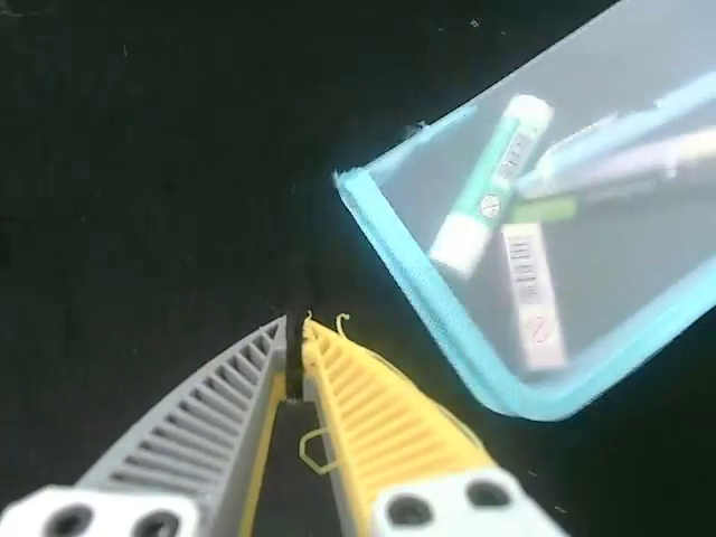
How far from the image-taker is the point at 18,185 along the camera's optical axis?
24.1 cm

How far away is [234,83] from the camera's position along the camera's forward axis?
0.247 metres

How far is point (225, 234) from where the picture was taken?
0.236 m

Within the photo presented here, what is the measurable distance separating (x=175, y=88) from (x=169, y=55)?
0.018 metres

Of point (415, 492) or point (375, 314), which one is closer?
point (415, 492)

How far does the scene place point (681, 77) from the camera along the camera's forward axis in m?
0.243

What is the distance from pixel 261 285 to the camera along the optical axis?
0.753ft

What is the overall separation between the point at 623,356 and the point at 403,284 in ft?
0.312

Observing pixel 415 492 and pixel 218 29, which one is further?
pixel 218 29

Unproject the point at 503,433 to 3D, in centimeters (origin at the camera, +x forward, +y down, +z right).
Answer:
(21.1, 7.1, 6.5)

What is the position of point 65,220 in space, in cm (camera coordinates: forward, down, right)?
(24.1, -1.9, -13.2)

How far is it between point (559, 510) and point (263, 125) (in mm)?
210

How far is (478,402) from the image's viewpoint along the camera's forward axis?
214mm

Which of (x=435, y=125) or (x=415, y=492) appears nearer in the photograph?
(x=415, y=492)

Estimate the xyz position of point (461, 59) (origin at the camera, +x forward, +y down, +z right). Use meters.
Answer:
(0.246, -0.097, 0.056)

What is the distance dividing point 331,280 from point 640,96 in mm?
170

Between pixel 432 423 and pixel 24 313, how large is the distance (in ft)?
0.702

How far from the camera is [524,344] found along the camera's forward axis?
0.710 ft

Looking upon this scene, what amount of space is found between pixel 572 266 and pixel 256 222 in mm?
143

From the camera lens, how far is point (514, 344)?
0.710 ft

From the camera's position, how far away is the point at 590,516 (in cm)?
20.4
